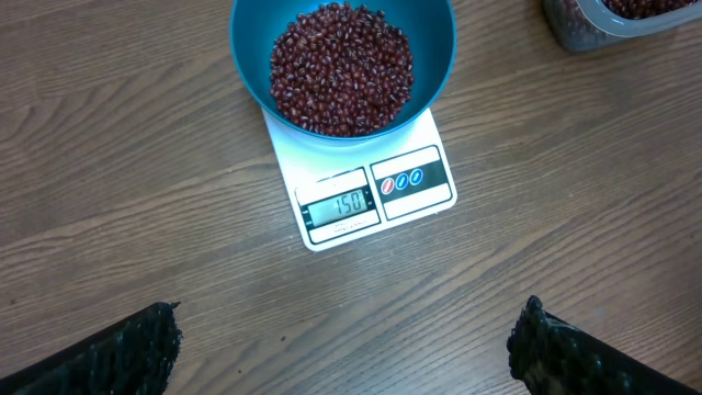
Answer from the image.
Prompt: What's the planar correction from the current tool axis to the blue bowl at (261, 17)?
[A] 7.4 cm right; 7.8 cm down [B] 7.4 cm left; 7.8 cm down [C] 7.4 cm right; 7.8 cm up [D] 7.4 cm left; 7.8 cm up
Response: D

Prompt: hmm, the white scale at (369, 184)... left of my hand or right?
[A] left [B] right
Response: B

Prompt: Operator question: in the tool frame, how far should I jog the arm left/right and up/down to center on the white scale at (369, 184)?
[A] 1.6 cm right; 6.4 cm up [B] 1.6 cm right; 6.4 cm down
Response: B

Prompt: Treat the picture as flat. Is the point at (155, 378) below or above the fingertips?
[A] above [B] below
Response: B

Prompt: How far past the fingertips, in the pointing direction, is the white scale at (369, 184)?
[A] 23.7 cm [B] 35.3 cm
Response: A

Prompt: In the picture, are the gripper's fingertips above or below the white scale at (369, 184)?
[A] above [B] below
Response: B

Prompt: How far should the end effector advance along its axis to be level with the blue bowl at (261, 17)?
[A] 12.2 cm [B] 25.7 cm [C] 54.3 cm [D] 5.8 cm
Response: B

